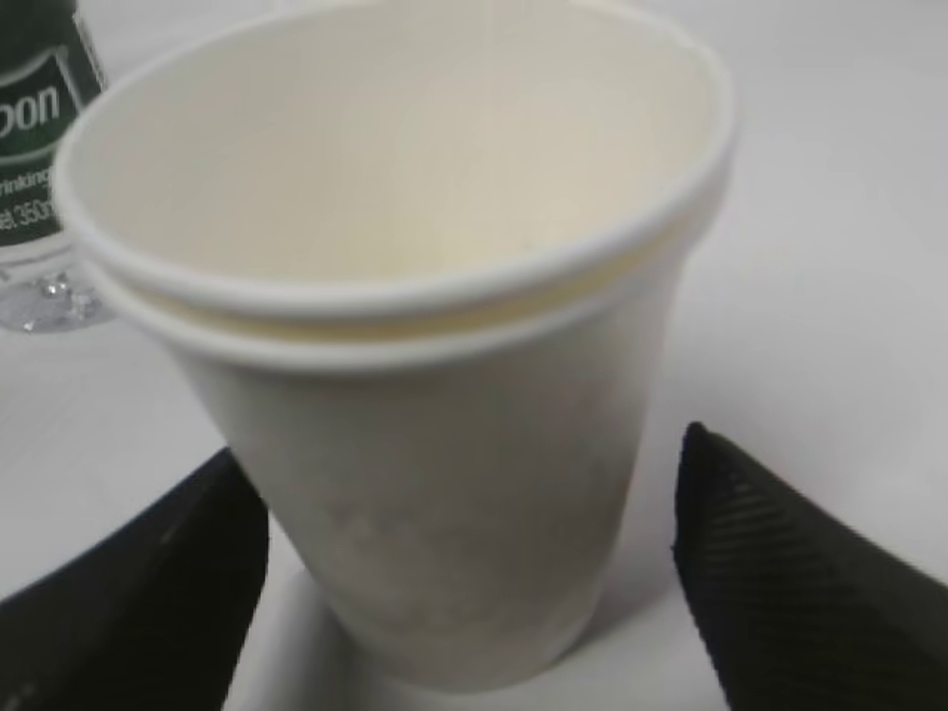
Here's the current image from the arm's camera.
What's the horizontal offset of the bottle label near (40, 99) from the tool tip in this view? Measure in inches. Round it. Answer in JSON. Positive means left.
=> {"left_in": 3}
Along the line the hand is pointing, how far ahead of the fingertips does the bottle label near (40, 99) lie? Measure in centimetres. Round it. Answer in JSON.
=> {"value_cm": 5}
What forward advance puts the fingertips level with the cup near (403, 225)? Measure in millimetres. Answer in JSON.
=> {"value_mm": 25}
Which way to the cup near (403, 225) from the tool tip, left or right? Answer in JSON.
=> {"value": "left"}
